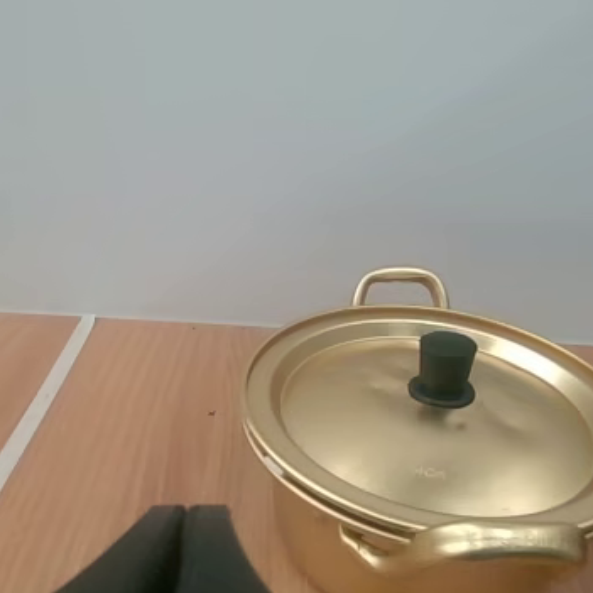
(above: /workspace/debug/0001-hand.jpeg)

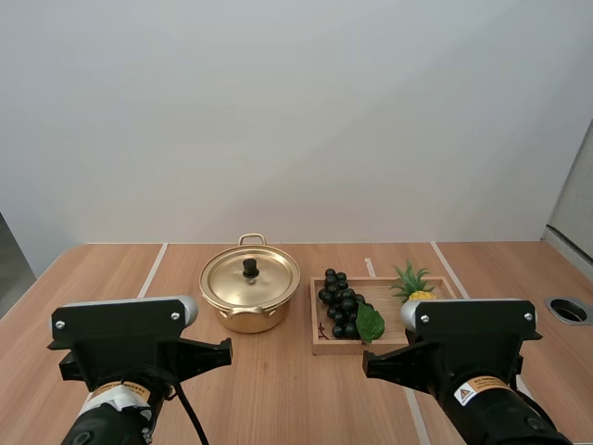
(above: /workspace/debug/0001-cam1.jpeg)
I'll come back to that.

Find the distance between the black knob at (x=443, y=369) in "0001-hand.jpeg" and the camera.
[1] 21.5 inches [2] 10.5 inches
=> [2]
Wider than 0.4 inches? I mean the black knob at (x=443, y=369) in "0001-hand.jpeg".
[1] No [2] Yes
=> [2]
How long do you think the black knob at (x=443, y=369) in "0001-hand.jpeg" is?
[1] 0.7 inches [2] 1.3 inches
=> [2]
